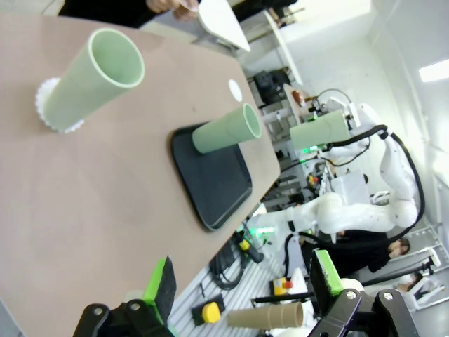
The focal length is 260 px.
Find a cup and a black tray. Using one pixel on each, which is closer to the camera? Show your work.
Cup: pixel (239, 126), depth: about 56.3 cm
Black tray: pixel (215, 177), depth: about 69.5 cm
Depths: 56.3 < 69.5
Closer: cup
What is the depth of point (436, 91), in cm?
245.0
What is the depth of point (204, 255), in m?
0.558
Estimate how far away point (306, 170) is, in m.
2.355
